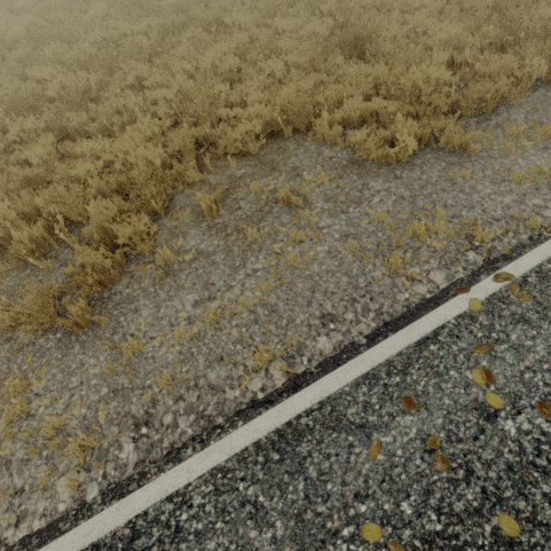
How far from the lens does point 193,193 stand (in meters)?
5.41

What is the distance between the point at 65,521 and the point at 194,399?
1251 mm

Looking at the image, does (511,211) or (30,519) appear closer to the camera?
(30,519)

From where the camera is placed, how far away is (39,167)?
603 cm

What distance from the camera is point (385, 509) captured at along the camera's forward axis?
9.15 feet

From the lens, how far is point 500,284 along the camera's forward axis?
364 cm

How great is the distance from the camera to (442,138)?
4.99 m

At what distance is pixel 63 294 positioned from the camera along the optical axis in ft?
15.3

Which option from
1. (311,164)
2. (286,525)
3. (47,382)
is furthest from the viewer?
(311,164)

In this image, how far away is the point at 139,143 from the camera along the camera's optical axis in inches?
218

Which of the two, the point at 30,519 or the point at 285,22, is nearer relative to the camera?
the point at 30,519

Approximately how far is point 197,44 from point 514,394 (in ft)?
26.5

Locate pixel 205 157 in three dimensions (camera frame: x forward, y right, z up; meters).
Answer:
(6.08, -1.15, 1.99)

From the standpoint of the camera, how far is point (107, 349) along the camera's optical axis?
4.16 metres

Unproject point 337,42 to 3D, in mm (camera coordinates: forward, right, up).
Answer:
(7432, 1351, 5061)

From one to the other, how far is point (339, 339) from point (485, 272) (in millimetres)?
1748

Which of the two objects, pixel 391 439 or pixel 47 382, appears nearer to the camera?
pixel 391 439

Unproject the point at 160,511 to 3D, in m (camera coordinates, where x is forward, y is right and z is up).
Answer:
(3.09, -0.86, -1.80)

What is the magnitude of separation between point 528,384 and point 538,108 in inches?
186

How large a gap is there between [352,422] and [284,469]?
653 millimetres

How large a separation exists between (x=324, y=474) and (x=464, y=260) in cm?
265

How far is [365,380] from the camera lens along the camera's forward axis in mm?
3349

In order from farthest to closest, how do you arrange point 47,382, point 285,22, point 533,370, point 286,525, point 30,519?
1. point 285,22
2. point 47,382
3. point 30,519
4. point 533,370
5. point 286,525
